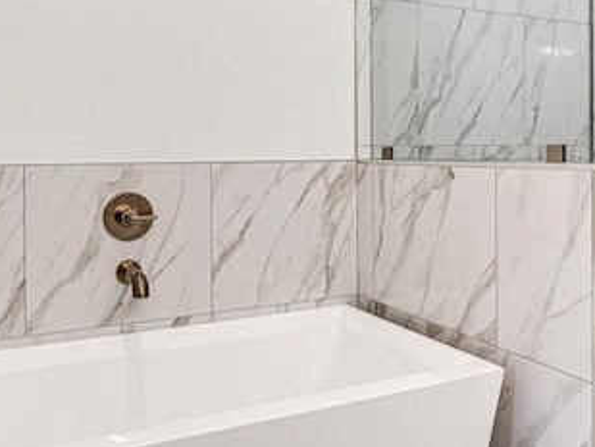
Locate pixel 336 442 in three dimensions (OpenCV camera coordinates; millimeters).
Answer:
(83, 484, 1507)

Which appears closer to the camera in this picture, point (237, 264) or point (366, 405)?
point (366, 405)

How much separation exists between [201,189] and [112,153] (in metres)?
0.32

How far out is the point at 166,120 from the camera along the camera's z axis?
2.12 metres

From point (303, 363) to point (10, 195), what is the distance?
3.63ft

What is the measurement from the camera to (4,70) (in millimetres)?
1867

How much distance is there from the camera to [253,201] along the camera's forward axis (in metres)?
2.30

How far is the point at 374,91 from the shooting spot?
248cm

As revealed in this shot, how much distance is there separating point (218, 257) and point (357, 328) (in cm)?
53

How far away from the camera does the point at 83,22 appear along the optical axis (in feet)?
6.41

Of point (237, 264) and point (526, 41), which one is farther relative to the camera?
point (237, 264)

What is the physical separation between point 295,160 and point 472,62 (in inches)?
27.7

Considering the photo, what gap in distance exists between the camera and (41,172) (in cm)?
195

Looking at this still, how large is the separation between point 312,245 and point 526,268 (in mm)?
856

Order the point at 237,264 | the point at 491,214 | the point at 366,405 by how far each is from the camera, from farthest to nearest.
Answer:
the point at 237,264 → the point at 491,214 → the point at 366,405

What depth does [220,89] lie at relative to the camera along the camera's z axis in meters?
2.20

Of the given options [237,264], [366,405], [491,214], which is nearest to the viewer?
[366,405]

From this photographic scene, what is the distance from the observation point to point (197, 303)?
2233 millimetres

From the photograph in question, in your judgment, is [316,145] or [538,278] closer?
[538,278]

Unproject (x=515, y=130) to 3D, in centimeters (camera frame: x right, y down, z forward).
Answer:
(65, -28, 195)

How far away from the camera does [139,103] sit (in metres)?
2.07

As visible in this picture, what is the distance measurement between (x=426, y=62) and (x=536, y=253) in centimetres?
85

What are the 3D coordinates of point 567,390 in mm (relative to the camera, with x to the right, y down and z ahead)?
(676, 412, 1709)
